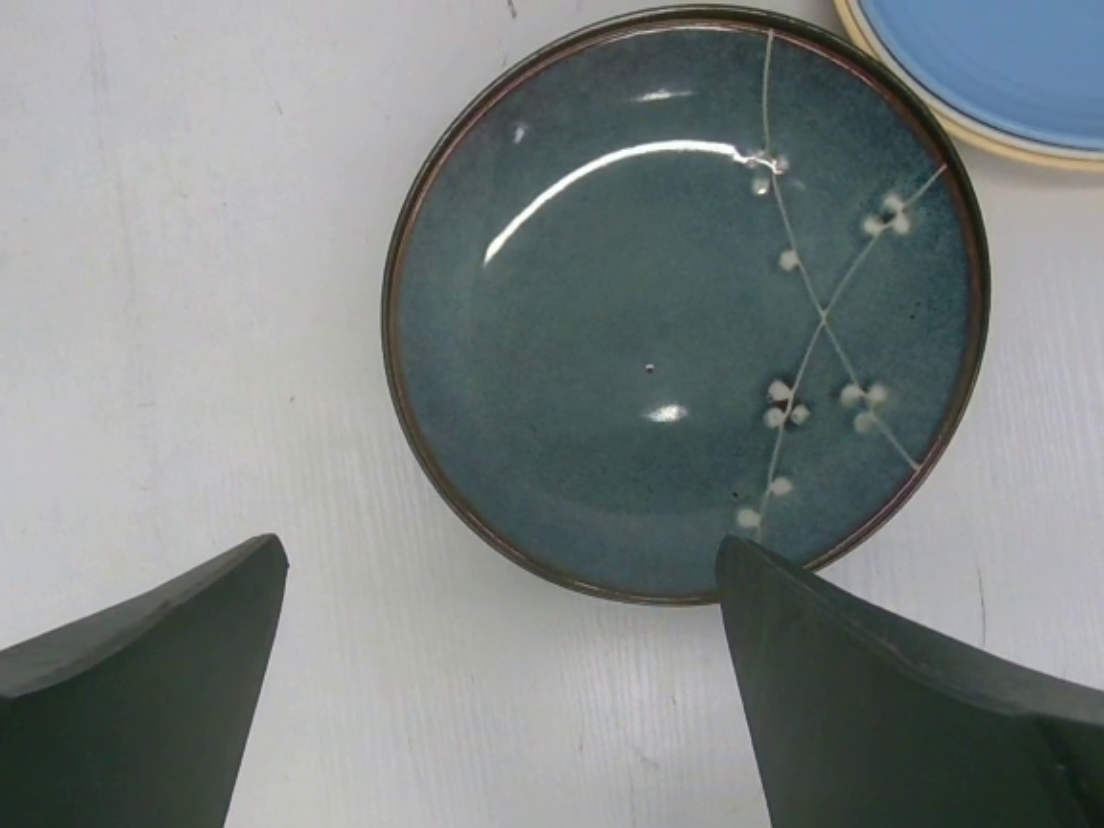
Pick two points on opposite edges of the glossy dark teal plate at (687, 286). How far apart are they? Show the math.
Actual size ≈ 21.8 cm
Opposite edges: (393, 398), (976, 207)
Size in pixels = √((976 - 393)² + (398 - 207)²) = 613 px
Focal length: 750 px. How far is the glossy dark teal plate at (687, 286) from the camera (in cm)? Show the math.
Distance = focal length × actual size / size in pixels = 750 × 21.8 / 613 = 26.7 cm
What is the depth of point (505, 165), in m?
0.297
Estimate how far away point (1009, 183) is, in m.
0.271
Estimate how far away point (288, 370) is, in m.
0.359
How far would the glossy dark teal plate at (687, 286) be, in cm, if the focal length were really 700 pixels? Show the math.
Distance = focal length × actual size / size in pixels = 700 × 21.8 / 613 = 24.9 cm
